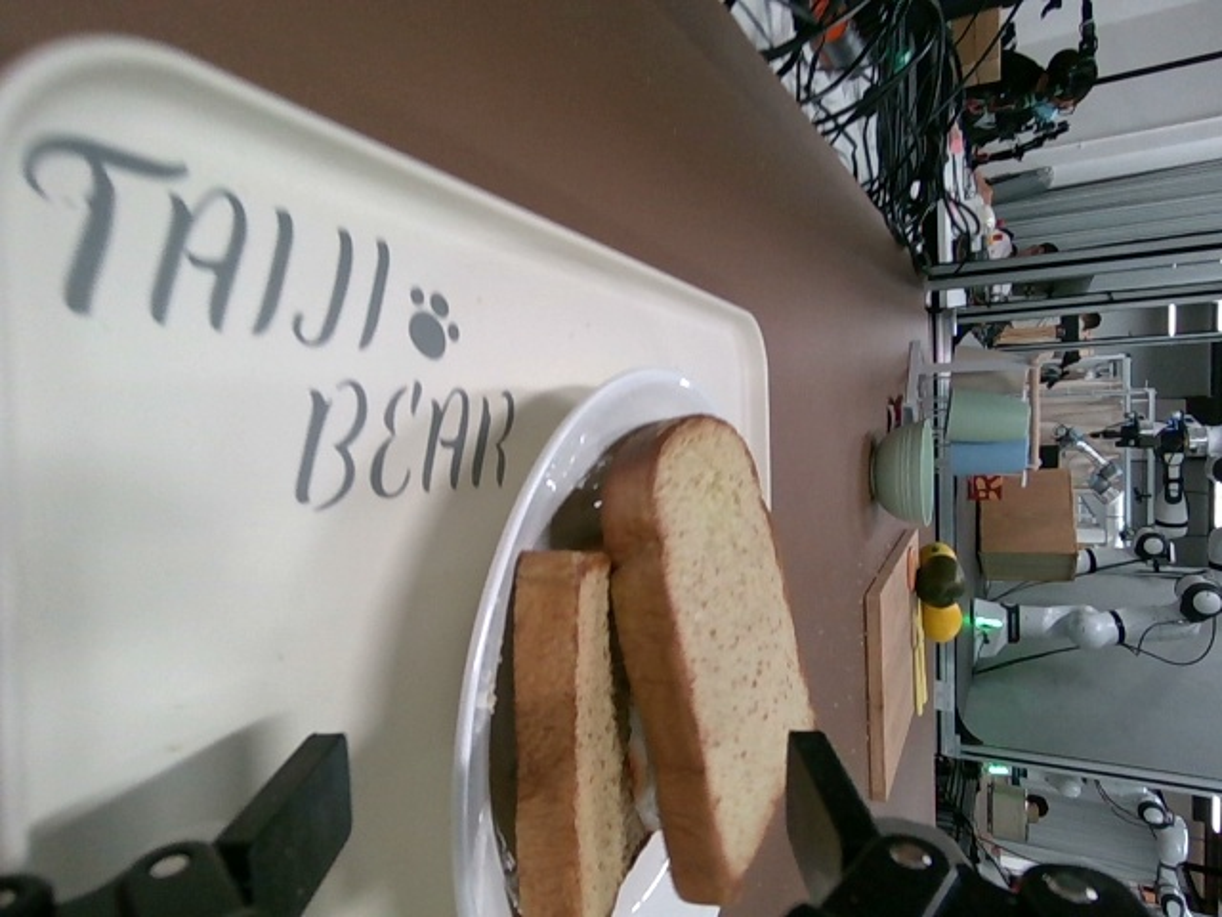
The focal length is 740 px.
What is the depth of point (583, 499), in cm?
22.7
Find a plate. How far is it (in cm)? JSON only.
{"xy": [642, 396], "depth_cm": 24.9}
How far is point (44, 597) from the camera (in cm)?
12.4
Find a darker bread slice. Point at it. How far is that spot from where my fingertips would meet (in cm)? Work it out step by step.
Where the fingertips would meet: pixel (570, 746), depth: about 16.4 cm
Darker bread slice: pixel (697, 587), depth: about 22.9 cm
Forward = object depth - fingertip depth = 22.9 - 16.4 = 6.5 cm
Right of the fingertips: about 3.5 cm
Down from the fingertips: about -2.5 cm
Total distance = sqrt(forward^2 + right^2 + down^2) = sqrt(6.5^2 + 3.5^2 + (-2.5)^2) = 7.8 cm
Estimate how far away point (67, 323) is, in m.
0.127
